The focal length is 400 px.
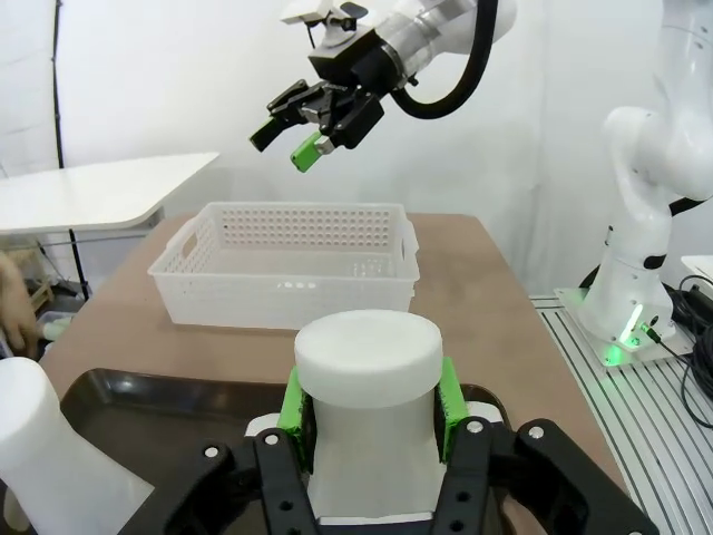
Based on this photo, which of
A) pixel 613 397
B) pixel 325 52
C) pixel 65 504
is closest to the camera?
pixel 65 504

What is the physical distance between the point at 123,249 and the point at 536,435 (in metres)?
1.797

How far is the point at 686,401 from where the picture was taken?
491mm

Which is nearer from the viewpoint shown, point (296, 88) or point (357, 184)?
point (296, 88)

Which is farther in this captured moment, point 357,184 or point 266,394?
point 357,184

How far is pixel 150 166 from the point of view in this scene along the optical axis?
1106 mm

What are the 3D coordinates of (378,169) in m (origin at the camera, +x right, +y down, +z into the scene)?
(0.077, -0.357, 1.370)

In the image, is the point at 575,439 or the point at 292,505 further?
the point at 575,439

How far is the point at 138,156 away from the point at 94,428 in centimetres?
132.4

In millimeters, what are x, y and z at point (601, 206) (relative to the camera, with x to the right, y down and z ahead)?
(962, -260, 1371)

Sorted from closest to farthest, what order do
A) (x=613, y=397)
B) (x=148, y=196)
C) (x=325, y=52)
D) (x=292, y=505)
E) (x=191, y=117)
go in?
(x=292, y=505) < (x=325, y=52) < (x=613, y=397) < (x=148, y=196) < (x=191, y=117)

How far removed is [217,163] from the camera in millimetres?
1341

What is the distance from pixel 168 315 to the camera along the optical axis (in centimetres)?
45.3

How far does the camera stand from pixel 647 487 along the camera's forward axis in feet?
1.243

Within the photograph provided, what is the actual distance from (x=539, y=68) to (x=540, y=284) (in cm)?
85.3

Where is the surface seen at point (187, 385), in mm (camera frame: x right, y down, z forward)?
(-147, 98, 322)

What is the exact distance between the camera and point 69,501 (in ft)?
0.391

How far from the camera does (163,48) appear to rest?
3.755 ft

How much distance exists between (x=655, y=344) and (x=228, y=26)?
1.459m

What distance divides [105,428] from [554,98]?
4.974 ft

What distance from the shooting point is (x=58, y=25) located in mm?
1062

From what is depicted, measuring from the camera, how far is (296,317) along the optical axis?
428 millimetres

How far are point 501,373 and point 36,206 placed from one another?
3.813 feet
